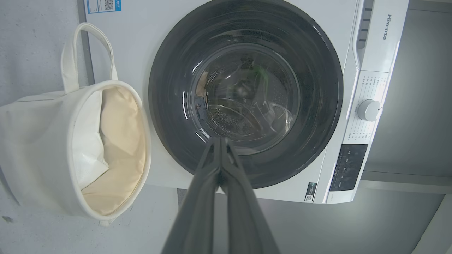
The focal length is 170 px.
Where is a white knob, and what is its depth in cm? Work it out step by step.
Position in the image: (369, 110)
Edges: (365, 120), (371, 99)
Size in the image = sqrt((371 - 365)**2 + (120 - 99)**2) = 22 px
Physical size ~ 5.1 cm
Depth = focal length * physical size / size in the image = 170 * 5.1 / 22 = 39.4 cm
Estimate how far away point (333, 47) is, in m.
0.355
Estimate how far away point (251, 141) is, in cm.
48.8
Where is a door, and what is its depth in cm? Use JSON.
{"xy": [317, 88], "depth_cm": 39.1}
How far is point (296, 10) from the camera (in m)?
0.348
